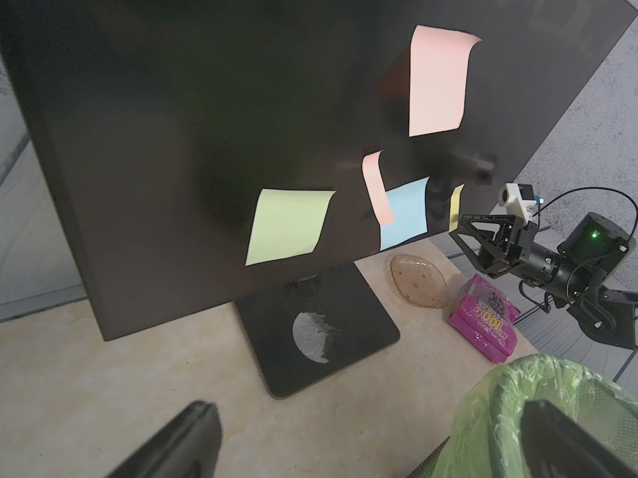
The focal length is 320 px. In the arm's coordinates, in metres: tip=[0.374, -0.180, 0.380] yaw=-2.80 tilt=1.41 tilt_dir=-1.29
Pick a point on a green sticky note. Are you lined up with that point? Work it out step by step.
Green sticky note: at (289, 214)
Going straight down, the gripper lands: below the image
Offset right in the image ≈ -0.028 m
Offset up in the image ≈ 0.196 m
Image right, in the arm's axes = (cos(yaw), sin(yaw)) = (cos(-2.80), sin(-2.80)) = (-0.942, -0.335)
Image up, in the arm's axes = (-sin(yaw), cos(yaw)) = (0.335, -0.942)
Move = offset right × image right + offset up × image up = -0.028 × (-0.942, -0.335) + 0.196 × (0.335, -0.942) = (0.092, -0.175) m
Target = tip + move = (0.374, -0.180) + (0.092, -0.175) = (0.466, -0.355) m
Length of the move = √(0.092² + (-0.175)²) = 0.198 m
Lined up (within 0.02 m)? 0.198 ≥ 0.02, so no
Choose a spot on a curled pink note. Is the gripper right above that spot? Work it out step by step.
Curled pink note: at (440, 49)
Going straight down, the gripper lands: below the image
Offset right in the image ≈ 0.048 m
Offset up in the image ≈ 0.246 m
Image right, in the arm's axes = (cos(yaw), sin(yaw)) = (cos(-2.80), sin(-2.80)) = (-0.942, -0.335)
Image up, in the arm's axes = (-sin(yaw), cos(yaw)) = (0.335, -0.942)
Move = offset right × image right + offset up × image up = 0.048 × (-0.942, -0.335) + 0.246 × (0.335, -0.942) = (0.037, -0.248) m
Target = tip + move = (0.374, -0.180) + (0.037, -0.248) = (0.411, -0.428) m
Length of the move = √(0.037² + (-0.248)²) = 0.251 m
Lined up (within 0.02 m)? 0.251 ≥ 0.02, so no
